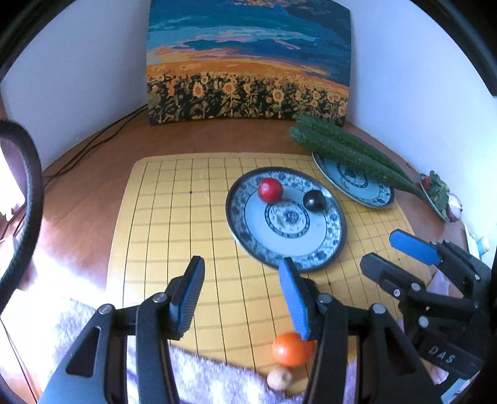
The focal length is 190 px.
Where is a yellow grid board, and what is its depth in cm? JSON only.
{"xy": [171, 218], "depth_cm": 20.6}
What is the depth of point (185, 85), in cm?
30.2
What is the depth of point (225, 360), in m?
0.127
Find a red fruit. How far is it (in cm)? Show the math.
Position in the image: (270, 190)
Edges: (257, 190), (283, 190)
Span in the image = 283 - 257 = 26 px
True span: about 3.0 cm
Depth = focal length * true span / span in the image = 190 * 3.0 / 26 = 21.9 cm
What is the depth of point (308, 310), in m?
0.069
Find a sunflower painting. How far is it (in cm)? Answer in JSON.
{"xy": [276, 59], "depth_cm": 30.5}
